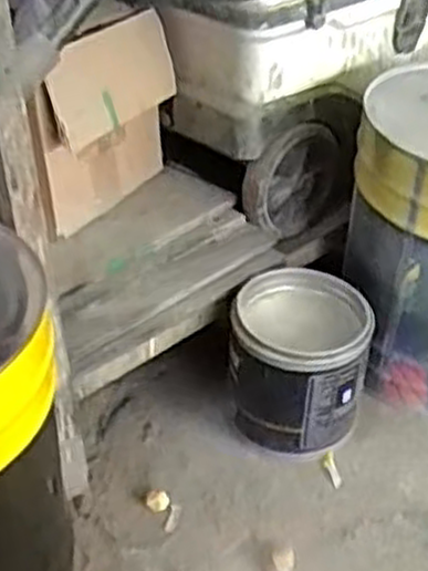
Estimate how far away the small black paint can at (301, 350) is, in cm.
98.8
